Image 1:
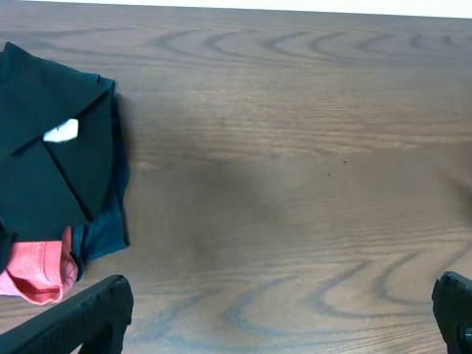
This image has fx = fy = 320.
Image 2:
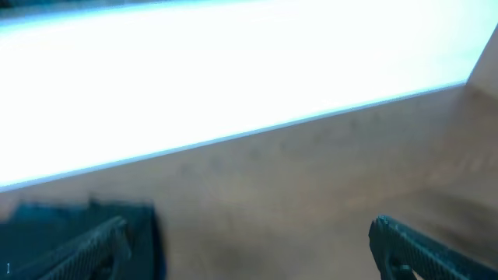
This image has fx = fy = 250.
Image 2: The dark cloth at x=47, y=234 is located 44.6 cm from the end effector's fingertips.
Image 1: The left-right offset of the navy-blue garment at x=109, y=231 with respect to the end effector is 21.4 cm left.
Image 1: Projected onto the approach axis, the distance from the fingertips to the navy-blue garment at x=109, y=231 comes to 25.1 cm.
